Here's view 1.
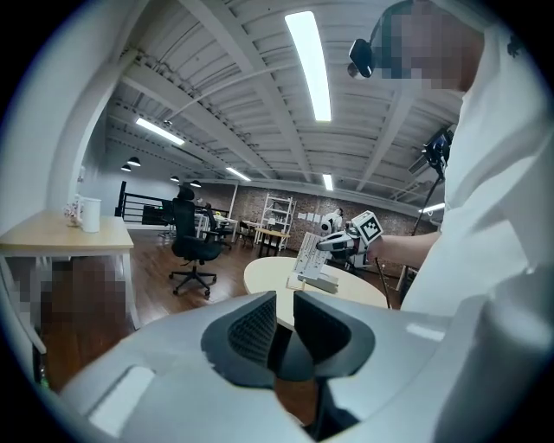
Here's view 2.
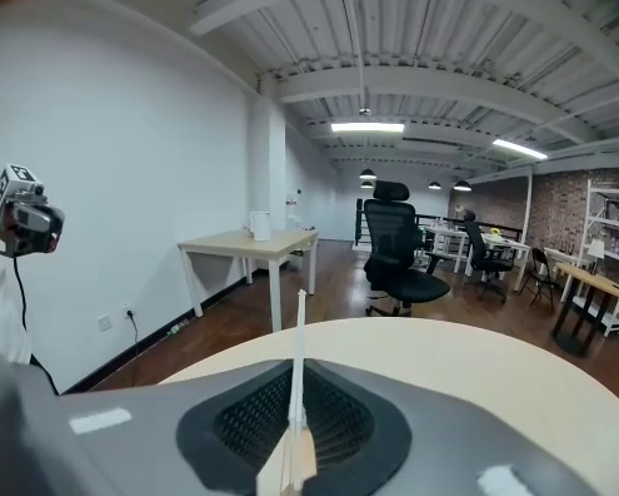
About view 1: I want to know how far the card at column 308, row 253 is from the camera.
Around 38cm.
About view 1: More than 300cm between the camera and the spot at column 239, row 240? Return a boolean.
true
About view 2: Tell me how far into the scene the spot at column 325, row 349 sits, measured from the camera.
It's roughly 34cm from the lens.
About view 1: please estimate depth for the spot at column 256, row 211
519cm or so.
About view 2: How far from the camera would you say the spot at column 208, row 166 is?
Maybe 166cm.
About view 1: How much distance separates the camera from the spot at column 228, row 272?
It's roughly 211cm from the lens.
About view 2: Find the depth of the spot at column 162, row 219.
That's 124cm.
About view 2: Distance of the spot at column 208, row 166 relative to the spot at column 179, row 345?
That's roughly 164cm.
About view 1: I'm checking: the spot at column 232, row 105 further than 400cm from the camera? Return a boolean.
false
